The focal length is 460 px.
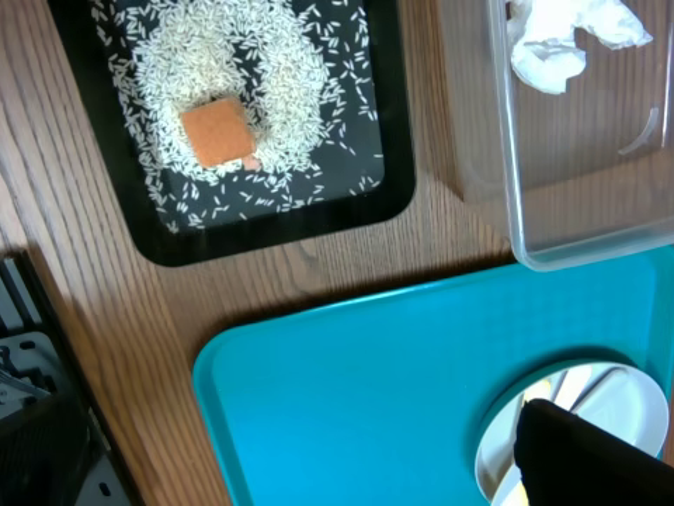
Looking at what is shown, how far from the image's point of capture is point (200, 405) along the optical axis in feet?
1.191

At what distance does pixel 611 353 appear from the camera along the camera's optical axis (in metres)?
0.430

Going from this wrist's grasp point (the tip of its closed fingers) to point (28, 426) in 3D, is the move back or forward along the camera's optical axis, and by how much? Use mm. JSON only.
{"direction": "back", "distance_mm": 22}

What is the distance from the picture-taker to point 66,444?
0.277 feet

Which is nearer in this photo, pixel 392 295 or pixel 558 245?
pixel 558 245

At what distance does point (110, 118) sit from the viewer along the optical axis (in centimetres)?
28.2

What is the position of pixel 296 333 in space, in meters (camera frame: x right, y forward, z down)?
(-0.033, 0.368, 0.065)

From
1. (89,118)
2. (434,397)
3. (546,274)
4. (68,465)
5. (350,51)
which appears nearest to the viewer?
(68,465)

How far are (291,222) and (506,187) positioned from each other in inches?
5.76

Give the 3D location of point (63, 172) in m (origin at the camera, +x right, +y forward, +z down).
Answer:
(-0.186, 0.296, -0.055)

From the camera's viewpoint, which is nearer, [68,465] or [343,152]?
[68,465]

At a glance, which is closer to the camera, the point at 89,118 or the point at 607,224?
the point at 89,118

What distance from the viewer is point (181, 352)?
35.8cm

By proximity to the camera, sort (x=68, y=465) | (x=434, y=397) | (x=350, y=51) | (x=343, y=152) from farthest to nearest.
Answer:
1. (x=434, y=397)
2. (x=343, y=152)
3. (x=350, y=51)
4. (x=68, y=465)

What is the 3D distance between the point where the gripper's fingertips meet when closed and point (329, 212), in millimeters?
244

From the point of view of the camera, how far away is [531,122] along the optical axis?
341mm

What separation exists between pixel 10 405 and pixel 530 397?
1.403ft

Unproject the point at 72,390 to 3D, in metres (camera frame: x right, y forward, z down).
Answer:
(-0.198, 0.324, 0.102)

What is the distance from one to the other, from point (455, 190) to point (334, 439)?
0.242 meters

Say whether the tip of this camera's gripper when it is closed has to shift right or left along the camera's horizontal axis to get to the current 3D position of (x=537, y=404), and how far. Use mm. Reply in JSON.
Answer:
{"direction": "right", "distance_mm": 48}

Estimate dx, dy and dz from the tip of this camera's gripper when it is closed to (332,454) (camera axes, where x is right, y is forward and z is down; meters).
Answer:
(0.003, 0.324, 0.151)

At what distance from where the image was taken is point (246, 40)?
0.283m

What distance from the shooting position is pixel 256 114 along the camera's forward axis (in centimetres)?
30.1

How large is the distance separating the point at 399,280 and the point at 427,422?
14.8cm

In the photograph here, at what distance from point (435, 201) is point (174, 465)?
0.321 meters

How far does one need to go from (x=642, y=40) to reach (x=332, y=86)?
186 millimetres

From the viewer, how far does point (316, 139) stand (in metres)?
0.314
